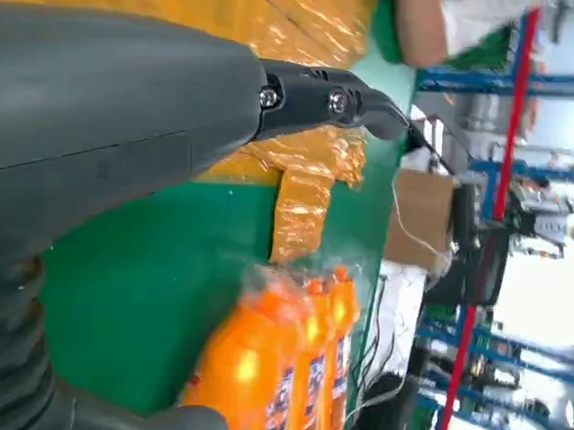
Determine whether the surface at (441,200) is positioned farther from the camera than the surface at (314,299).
yes
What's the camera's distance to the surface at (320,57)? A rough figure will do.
48cm
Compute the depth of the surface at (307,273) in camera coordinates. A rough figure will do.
52cm
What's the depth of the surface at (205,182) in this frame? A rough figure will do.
37cm
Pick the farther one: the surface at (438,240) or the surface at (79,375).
the surface at (438,240)
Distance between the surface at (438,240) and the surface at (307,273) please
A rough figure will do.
37cm
